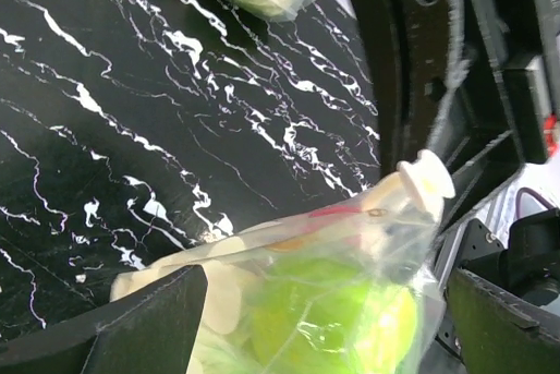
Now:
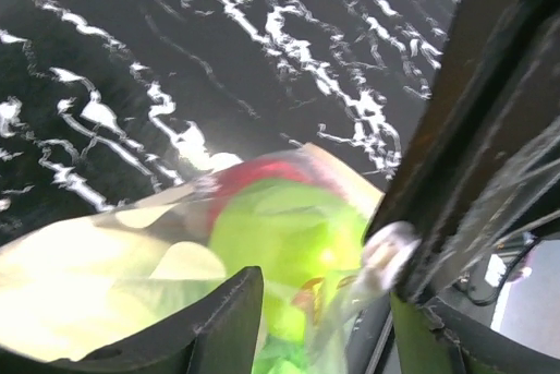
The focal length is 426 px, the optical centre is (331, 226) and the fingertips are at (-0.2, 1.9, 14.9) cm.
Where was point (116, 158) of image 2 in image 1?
[165, 242]
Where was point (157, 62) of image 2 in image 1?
[198, 169]
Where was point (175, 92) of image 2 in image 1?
[211, 190]
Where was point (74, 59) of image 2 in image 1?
[140, 169]
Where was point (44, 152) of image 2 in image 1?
[115, 237]
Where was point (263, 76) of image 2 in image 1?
[280, 176]
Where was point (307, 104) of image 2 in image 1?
[317, 196]
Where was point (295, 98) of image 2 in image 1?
[306, 192]
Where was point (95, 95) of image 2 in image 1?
[153, 195]
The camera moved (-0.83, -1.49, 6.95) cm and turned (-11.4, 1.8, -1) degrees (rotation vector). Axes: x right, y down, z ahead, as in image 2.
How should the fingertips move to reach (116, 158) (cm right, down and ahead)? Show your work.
Same point in image 1: (165, 242)
Lens distortion: small
With the camera's turn undone = (165, 242) rotated by (11.4, -1.8, 1) degrees = (148, 153)
Disparity in x = 148 - 116 = 32 px
Pixels from centre = 148 - 331 = -183 px
Depth = (focal length * move right - pixels from centre * move ahead) / disparity = (426 * (-0.83) - (-183) * 6.95) / 32 = (-353.58 - (-1271.85)) / 32 = 918.27 / 32 = 28.7 cm
Right of the camera ≈ -14.7 cm
Down from the camera ≈ -4.6 cm
Offset = (right, down, depth) - fingertips = (-14.7, -4.6, 28.7) - (-0.2, 1.9, 14.9) = (-14.5, -6.5, 13.8) cm
Between the fingers? no
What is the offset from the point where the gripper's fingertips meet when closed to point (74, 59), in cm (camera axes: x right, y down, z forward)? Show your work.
Same point in image 1: (140, 169)
Lens distortion: small
With the camera's turn undone = (140, 169) rotated by (11.4, -1.8, 1) degrees = (116, 74)
Disparity in x = 116 - 74 = 42 px
Pixels from centre = 116 - 331 = -215 px
Depth = (focal length * move right - pixels from centre * move ahead) / disparity = (426 * (-0.83) - (-215) * 6.95) / 42 = (-353.58 - (-1494.25)) / 42 = 1140.67 / 42 = 27.2 cm
Right of the camera ≈ -16.7 cm
Down from the camera ≈ -10.8 cm
Offset = (right, down, depth) - fingertips = (-16.7, -10.8, 27.2) - (-0.2, 1.9, 14.9) = (-16.5, -12.7, 12.3) cm
Between the fingers? no
